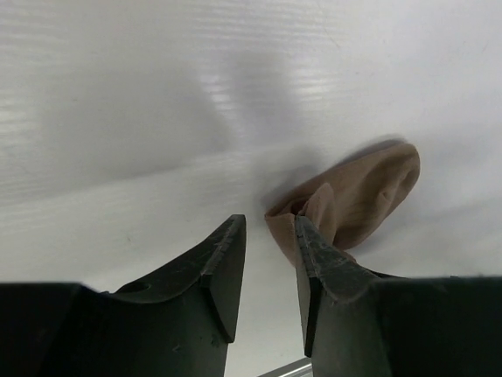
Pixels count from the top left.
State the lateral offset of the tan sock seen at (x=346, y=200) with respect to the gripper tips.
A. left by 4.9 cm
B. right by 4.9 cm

B

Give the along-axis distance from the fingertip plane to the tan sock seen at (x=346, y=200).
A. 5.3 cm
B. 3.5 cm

A

